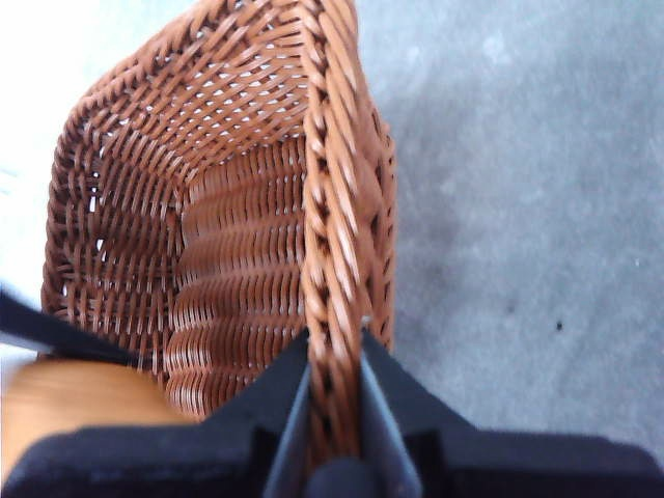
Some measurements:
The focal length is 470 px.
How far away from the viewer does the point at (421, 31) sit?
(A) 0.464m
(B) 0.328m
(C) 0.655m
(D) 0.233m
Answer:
(B)
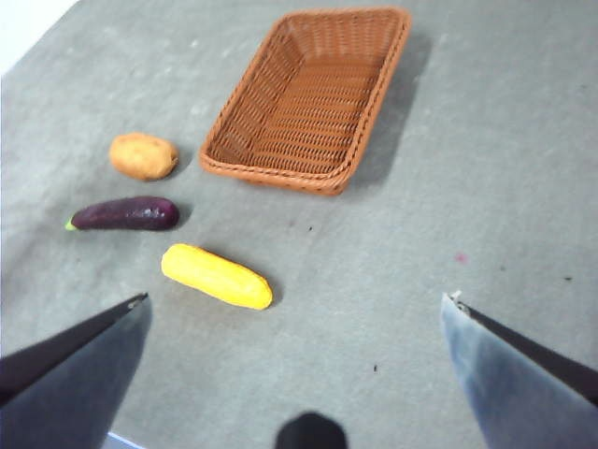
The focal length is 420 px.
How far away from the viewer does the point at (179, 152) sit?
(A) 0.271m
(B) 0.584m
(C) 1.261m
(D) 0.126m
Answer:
(B)
